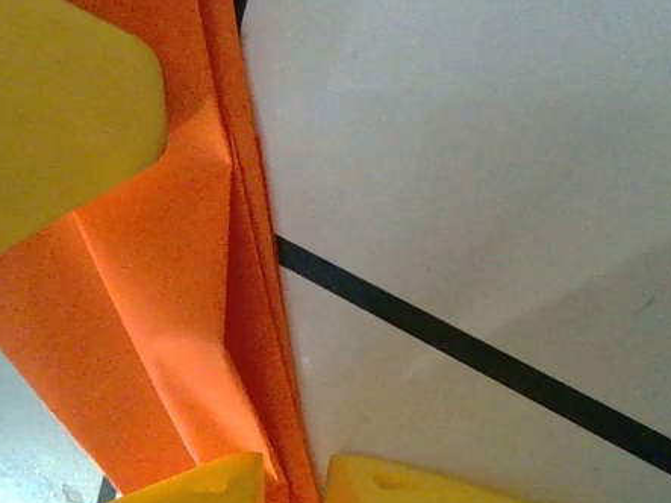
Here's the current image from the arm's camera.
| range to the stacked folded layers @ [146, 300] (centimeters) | 10 |
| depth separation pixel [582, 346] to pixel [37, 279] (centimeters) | 4 |
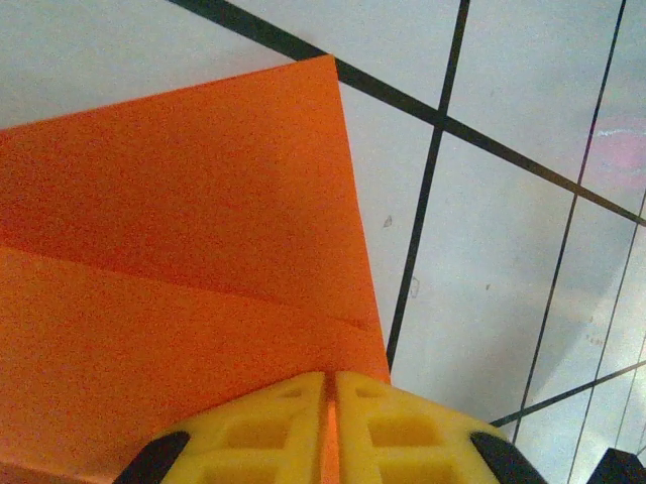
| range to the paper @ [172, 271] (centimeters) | 6 |
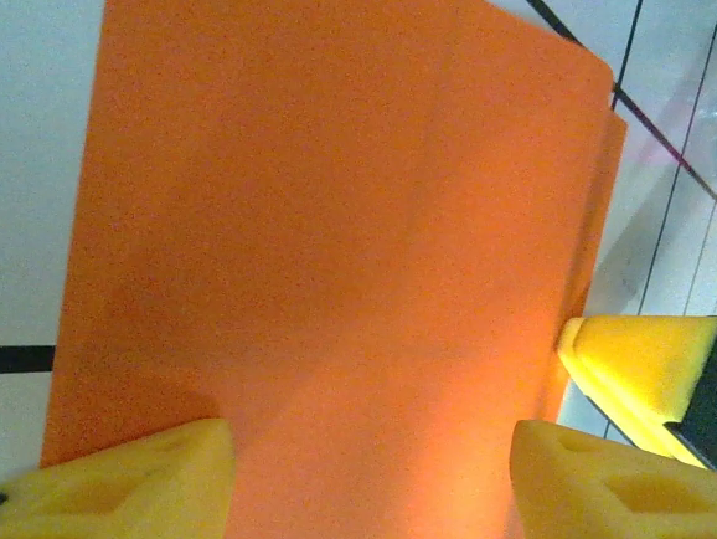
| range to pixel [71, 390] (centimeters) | 7 |
